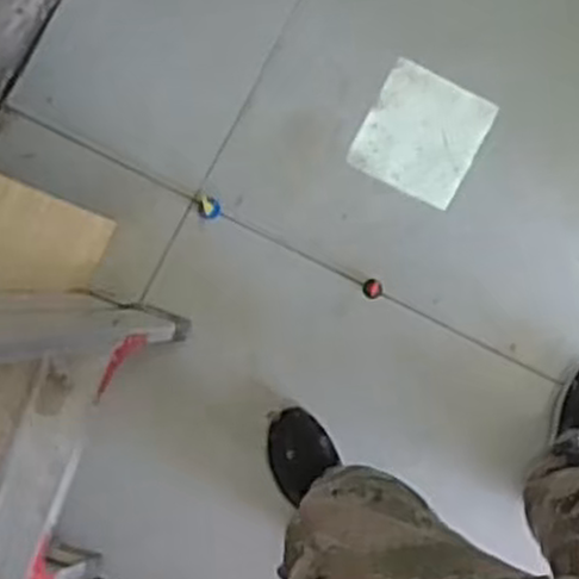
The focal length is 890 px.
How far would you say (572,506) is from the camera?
97.5cm

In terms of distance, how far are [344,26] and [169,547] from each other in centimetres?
87.6

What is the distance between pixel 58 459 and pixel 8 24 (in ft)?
2.128

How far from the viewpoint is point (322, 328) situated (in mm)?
1452

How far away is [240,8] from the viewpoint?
1489 millimetres

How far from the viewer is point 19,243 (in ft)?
4.099

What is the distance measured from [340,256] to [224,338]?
22.5 centimetres

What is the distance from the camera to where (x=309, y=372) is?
57.09 inches

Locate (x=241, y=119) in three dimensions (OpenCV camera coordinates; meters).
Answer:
(-0.074, -0.276, 1.471)

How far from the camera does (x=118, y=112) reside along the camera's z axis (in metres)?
1.519

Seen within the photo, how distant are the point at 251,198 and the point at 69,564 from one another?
23.93 inches

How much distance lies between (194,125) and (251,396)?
46.0 centimetres

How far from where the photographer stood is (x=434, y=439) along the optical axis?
144.0 centimetres

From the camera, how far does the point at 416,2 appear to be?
145.9cm

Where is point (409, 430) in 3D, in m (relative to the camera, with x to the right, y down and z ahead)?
(0.196, 0.228, 1.442)

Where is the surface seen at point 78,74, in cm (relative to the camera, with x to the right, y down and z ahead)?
(-33.5, -34.9, 150.4)

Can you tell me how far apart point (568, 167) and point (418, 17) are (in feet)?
1.170

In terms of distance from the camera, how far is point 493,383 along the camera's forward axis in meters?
1.444
